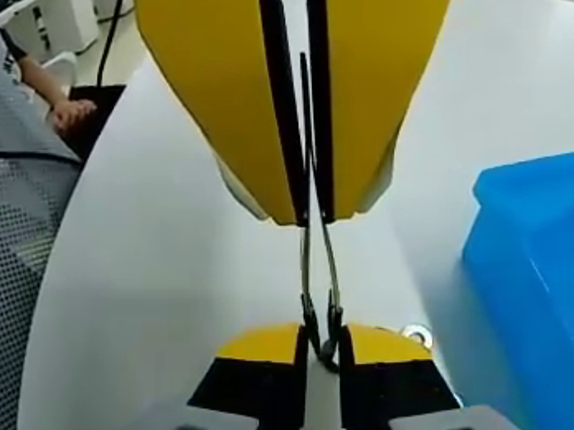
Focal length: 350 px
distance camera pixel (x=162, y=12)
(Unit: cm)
4.6 cm
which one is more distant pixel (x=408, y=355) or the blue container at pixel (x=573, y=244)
The blue container at pixel (x=573, y=244)
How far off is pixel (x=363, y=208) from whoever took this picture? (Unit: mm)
66 mm
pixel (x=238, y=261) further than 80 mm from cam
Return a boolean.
True
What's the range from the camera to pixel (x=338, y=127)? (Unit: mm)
57 mm
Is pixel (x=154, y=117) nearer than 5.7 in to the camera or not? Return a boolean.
False
